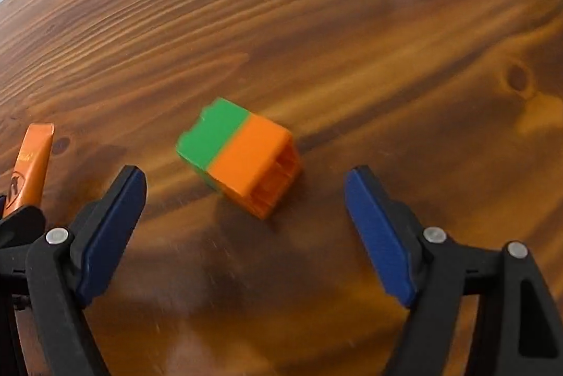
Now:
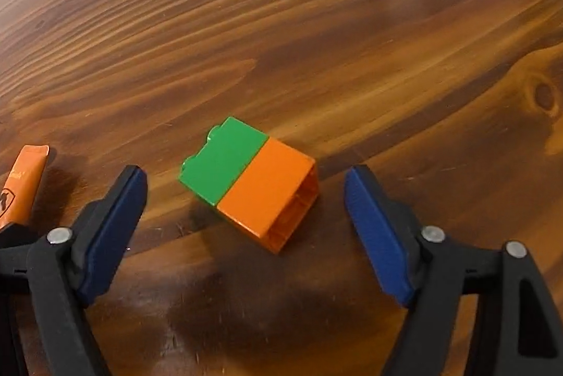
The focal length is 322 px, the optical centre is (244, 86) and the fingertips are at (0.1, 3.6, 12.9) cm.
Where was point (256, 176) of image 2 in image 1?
[240, 146]
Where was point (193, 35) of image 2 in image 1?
[193, 34]
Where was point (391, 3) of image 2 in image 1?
out of view
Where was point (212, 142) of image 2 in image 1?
[204, 120]
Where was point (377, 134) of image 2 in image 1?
[354, 115]
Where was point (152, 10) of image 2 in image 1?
[156, 12]
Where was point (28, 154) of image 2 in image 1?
[33, 135]
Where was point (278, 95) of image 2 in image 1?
[268, 82]
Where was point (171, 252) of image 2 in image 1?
[171, 222]
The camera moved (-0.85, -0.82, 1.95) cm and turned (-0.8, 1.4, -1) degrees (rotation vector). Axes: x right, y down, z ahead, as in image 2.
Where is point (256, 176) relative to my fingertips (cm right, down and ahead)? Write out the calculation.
In image 1: (240, 146)
Lens distortion: small
Corrected for the turn = (240, 146) rotated by (0.8, -1.4, 1) degrees = (231, 141)
Parallax in y = 141 − 176 = -35 px
Pixels from centre = 141 − 86 = 55 px
Depth = (focal length × move down − pixels from centre × move ahead) ÷ parallax = (322 × (-0.82) − 55 × 1.95) ÷ (-35) = (-264.04 − 107.25) ÷ (-35) = -371.29 ÷ (-35) = 10.6 cm
Right of the camera = (x − centre x) × depth ÷ focal length = (256 − 244) × 10.6 ÷ 322 = 0.4 cm
Down from the camera = (y − centre y) × depth ÷ focal length = (176 − 86) × 10.6 ÷ 322 = 3.0 cm
Offset = (right, down, depth) − fingertips = (0.4, 3.0, 10.6) − (0.1, 3.6, 12.9) = (0.3, -0.6, -2.3) cm
Between the fingers? maybe
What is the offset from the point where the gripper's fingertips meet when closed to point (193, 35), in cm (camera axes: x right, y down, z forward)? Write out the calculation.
In image 1: (193, 34)
Lens distortion: small
Corrected for the turn = (193, 34) rotated by (0.8, -1.4, 1) degrees = (186, 28)
Parallax in x = 186 − 193 = -7 px, too small to triangulate
Depth by eye ≈ 20.7 cm
Right of the camera = (x − centre x) × depth ÷ focal length = (193 − 244) × 20.7 ÷ 322 = -3.3 cm
Down from the camera = (y − centre y) × depth ÷ focal length = (35 − 86) × 20.7 ÷ 322 = -3.3 cm
Offset = (right, down, depth) − fingertips = (-3.3, -3.3, 20.7) − (0.1, 3.6, 12.9) = (-3.4, -6.9, 7.8) cm
Between the fingers? no
